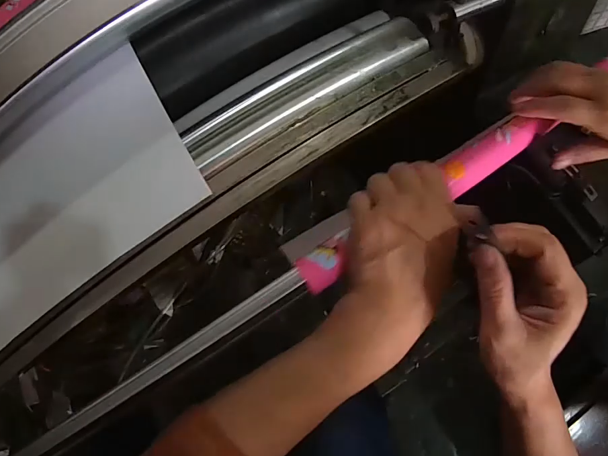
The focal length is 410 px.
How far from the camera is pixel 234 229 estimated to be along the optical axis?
979 millimetres

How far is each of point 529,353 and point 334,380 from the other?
0.420ft

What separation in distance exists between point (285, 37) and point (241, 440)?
400 mm

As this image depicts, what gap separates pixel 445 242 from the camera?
0.274 metres

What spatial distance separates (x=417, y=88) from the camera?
1.202ft

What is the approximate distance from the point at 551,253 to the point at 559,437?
17.0cm

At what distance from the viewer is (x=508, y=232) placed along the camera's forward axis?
0.221m

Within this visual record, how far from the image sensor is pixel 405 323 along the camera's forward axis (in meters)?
0.265

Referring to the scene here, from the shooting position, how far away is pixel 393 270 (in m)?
0.263

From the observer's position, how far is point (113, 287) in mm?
331

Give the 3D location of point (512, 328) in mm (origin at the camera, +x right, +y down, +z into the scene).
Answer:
(124, 61, 219)

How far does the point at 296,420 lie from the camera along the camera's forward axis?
260 mm

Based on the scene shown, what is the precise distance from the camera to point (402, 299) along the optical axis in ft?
0.859

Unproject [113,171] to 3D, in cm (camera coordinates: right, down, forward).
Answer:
(-17.7, -5.1, 35.0)

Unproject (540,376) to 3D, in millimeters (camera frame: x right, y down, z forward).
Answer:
(153, 100, 227)

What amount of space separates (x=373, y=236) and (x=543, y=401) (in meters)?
0.173
